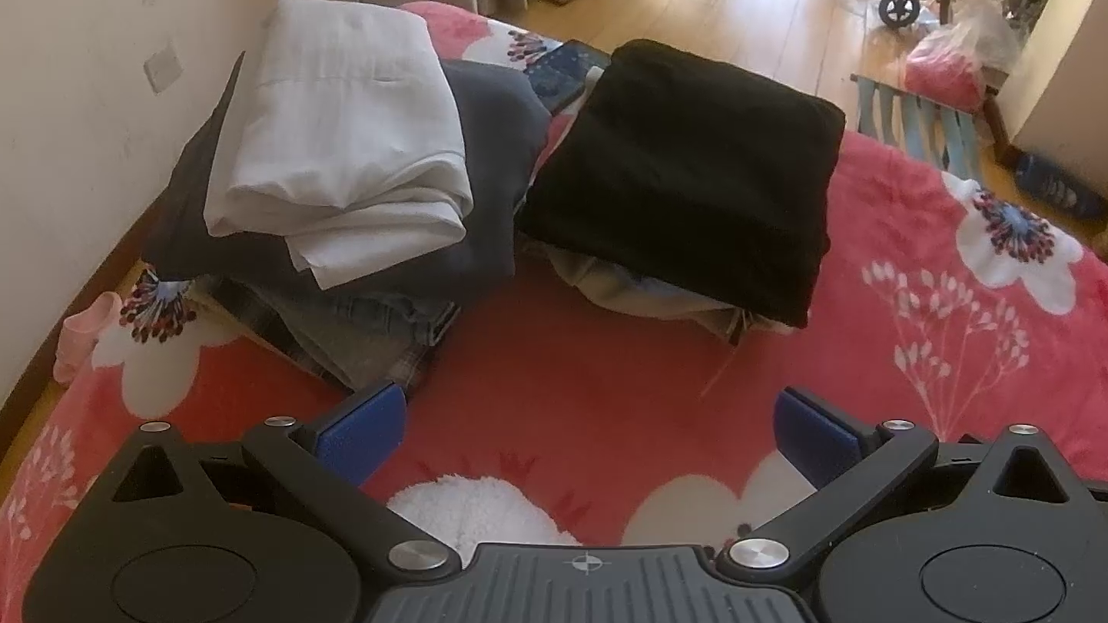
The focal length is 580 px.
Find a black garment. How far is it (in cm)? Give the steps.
Pixel: (691, 172)
Edges: (570, 130), (825, 217)
Span in the image = √((825 − 570)² + (217 − 130)²) = 269 px
Actual span ≈ 21.1 cm
Distance from the camera = focal length × actual span ÷ span in the image = 580 × 21.1 ÷ 269 = 45.5 cm
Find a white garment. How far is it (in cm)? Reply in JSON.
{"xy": [341, 137], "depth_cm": 29.6}
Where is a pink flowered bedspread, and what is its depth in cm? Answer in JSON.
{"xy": [956, 315], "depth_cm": 45.4}
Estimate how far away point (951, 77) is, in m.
1.28
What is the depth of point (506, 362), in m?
0.42
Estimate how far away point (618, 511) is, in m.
0.36
